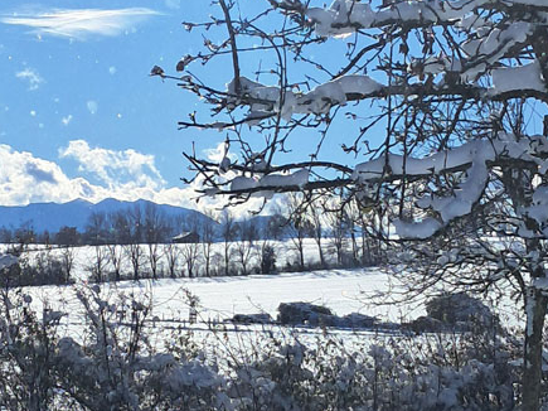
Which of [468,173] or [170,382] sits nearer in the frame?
[468,173]

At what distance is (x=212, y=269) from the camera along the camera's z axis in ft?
173

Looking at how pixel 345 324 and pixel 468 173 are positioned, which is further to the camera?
pixel 345 324

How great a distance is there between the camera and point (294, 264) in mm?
52552

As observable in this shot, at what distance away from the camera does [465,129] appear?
5.90 m

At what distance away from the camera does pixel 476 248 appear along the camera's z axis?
33.2ft

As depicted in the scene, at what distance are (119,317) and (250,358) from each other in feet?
7.95

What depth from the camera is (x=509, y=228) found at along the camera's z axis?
723cm

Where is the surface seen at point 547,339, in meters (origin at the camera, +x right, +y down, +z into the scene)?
(4.36, 2.16, 15.08)

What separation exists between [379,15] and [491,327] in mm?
11393

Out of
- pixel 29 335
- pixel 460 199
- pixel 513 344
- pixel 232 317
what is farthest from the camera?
pixel 232 317

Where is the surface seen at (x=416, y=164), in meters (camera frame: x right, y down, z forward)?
(0.71, -0.21, 4.62)

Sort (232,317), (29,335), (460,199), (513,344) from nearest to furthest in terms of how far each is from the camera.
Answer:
(460,199)
(29,335)
(513,344)
(232,317)

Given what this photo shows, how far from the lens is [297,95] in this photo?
482cm

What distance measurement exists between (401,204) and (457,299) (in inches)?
437

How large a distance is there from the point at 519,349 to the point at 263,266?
121ft

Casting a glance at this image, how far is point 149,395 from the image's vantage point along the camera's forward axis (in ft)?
41.3

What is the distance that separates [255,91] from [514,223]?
2.41 meters

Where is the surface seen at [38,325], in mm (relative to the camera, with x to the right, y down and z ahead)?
(-3277, 1679, 12037)

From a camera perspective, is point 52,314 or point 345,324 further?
point 345,324

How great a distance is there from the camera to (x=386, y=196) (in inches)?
197

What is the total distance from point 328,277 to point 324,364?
30513mm

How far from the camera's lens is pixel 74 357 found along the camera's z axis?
39.5ft
